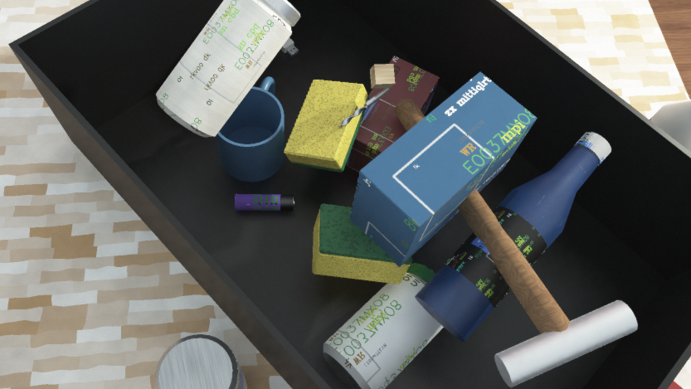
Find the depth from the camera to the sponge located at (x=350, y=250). about 53.6 cm
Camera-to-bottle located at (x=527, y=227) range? about 51.3 cm
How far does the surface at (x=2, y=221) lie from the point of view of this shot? about 63.3 cm
